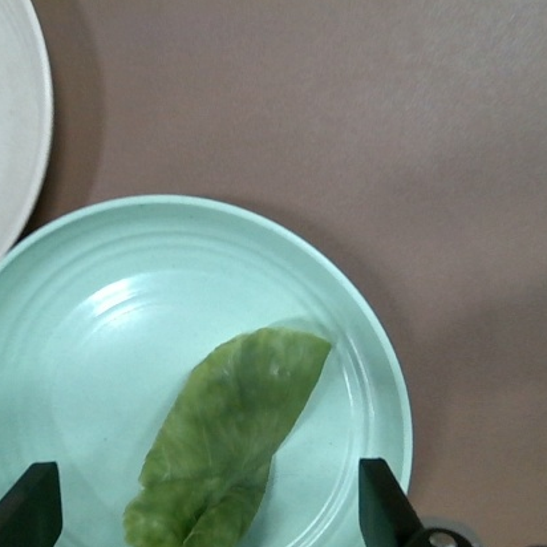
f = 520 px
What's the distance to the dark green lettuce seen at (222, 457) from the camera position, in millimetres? 205 mm.
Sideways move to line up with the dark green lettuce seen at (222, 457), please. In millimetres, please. Right by 2 mm.
